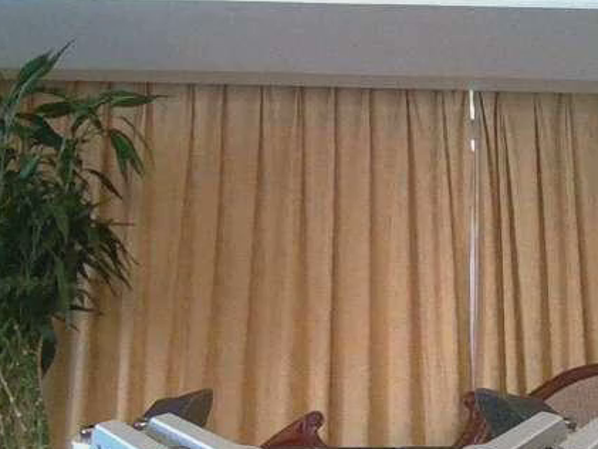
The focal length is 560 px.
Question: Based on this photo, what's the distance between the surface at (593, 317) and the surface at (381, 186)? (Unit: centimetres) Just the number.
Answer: 113

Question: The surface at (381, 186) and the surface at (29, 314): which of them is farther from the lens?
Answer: surface at (381, 186)

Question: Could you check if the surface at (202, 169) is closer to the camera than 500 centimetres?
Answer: yes

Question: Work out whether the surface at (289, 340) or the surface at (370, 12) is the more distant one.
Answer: surface at (289, 340)

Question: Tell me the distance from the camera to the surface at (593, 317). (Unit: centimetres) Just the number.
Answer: 246

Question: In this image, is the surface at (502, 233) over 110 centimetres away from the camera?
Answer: yes

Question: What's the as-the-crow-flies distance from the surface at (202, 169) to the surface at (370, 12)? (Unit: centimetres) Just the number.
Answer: 106

